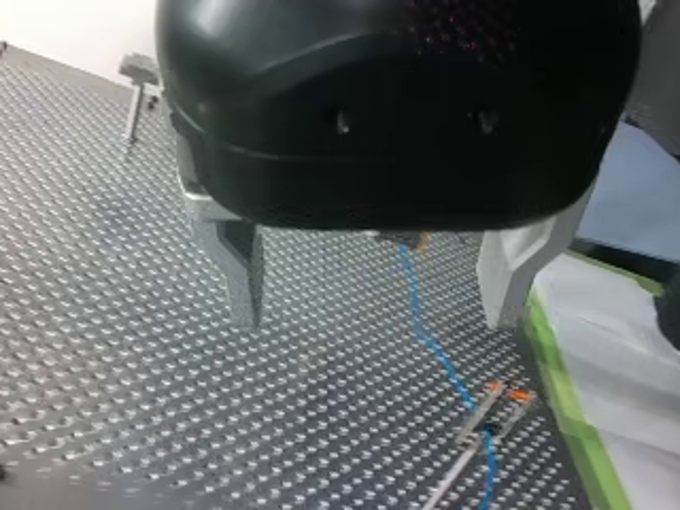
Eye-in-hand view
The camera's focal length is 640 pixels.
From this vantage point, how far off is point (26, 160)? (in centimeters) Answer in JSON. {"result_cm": 71.6}
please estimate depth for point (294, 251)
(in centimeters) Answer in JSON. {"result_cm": 77.6}
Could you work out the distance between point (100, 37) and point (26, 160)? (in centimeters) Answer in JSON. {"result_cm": 39.8}
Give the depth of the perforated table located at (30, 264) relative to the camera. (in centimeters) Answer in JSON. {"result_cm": 58.7}
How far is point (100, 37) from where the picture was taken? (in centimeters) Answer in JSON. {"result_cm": 103.1}
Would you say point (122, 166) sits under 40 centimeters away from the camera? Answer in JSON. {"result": false}
